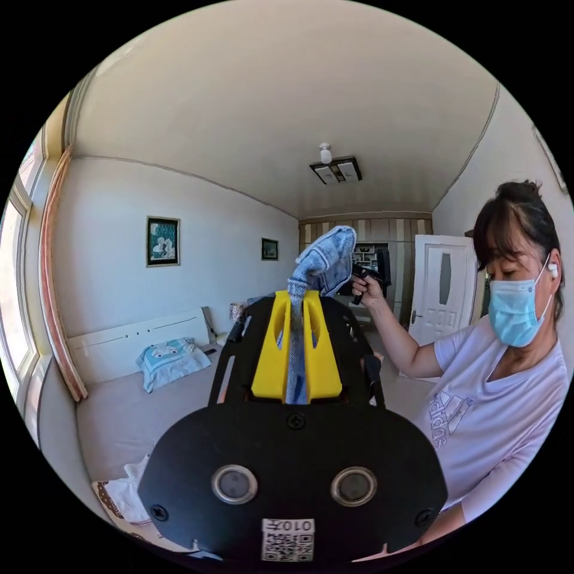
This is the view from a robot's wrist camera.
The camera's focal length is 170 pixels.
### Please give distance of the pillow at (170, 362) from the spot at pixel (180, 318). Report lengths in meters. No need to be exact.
0.76 m

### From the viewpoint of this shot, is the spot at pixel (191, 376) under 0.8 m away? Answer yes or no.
No

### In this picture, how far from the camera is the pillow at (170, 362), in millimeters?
1701 mm

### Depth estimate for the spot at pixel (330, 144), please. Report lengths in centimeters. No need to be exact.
170 cm

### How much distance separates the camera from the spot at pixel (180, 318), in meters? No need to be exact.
2.27 m

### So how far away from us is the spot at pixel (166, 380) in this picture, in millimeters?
1536 mm

